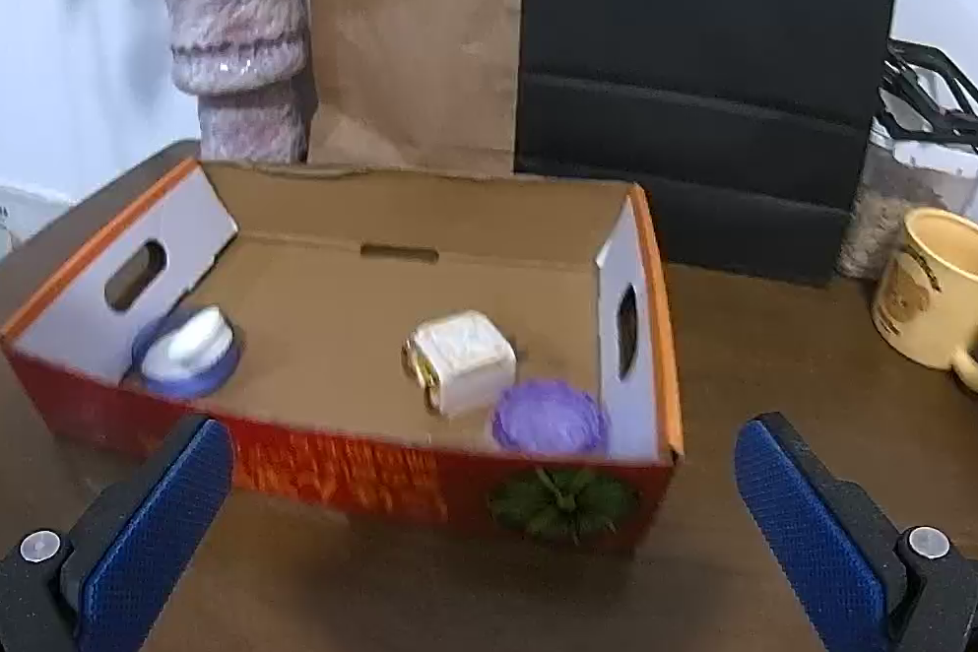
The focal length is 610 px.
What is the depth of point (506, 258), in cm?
42.2
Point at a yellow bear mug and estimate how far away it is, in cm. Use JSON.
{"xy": [945, 286], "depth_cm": 29.5}
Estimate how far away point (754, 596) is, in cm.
20.7
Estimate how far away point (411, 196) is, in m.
0.408
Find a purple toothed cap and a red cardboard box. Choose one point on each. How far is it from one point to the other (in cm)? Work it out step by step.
Purple toothed cap: at (546, 415), depth ≈ 27.5 cm
Red cardboard box: at (327, 264), depth ≈ 42.0 cm
Difference across the image ≈ 15.5 cm
Depth difference = 42.0 - 27.5 = 14.5 cm
Distance = sqrt(difference across the image^2 + depth difference^2) = sqrt(15.5^2 + 14.5^2) = 21.2 cm
